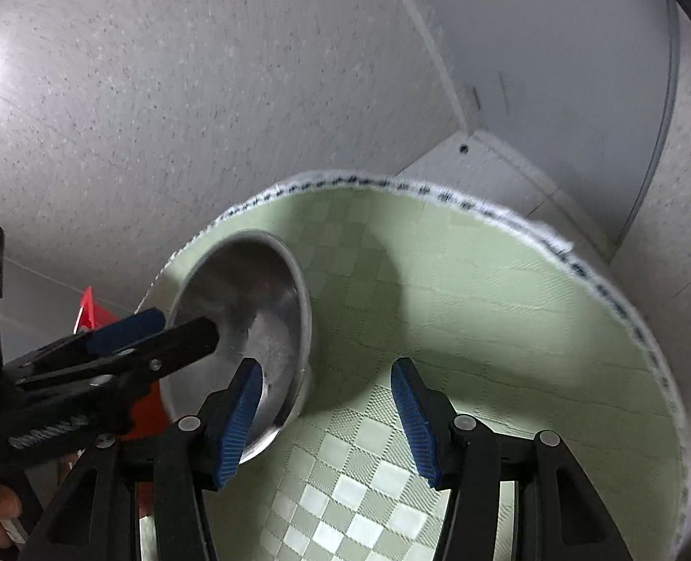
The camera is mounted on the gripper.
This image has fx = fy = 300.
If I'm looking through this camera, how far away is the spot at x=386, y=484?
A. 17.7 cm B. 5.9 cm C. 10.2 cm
C. 10.2 cm
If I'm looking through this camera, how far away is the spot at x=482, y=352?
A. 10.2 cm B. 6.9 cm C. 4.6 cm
A. 10.2 cm
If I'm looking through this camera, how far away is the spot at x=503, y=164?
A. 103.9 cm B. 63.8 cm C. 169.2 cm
A. 103.9 cm
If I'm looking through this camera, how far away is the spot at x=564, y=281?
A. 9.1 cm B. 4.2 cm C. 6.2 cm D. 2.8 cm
A. 9.1 cm
